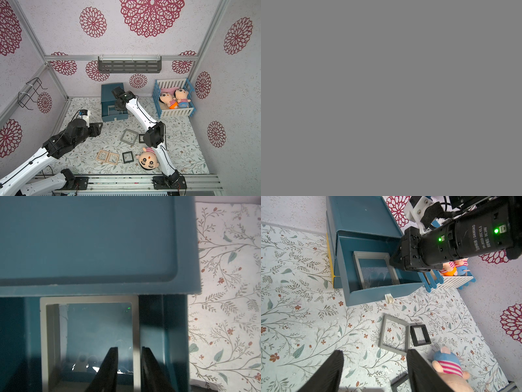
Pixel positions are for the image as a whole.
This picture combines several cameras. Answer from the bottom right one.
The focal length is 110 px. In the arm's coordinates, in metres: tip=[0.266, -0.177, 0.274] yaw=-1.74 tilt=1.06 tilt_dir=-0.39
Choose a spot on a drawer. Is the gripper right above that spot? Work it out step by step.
Drawer: pixel (381, 292)
Where the gripper would land: (343, 361)
Error right in the image ≈ 0.039 m
Error up in the image ≈ 0.112 m
Image right, in the arm's axes = (cos(yaw), sin(yaw)) = (cos(-1.74), sin(-1.74)) = (-0.168, -0.986)
Image up, in the arm's axes = (-sin(yaw), cos(yaw)) = (0.986, -0.168)
Move = error right * image right + error up * image up = 0.039 * (-0.168, -0.986) + 0.112 * (0.986, -0.168) = (0.104, -0.057) m
Target = tip + move = (0.266, -0.177) + (0.104, -0.057) = (0.370, -0.234) m
Distance to move = sqrt(0.104^2 + (-0.057)^2) = 0.119 m
Lined up (within 0.02 m)? 0.119 >= 0.02, so no
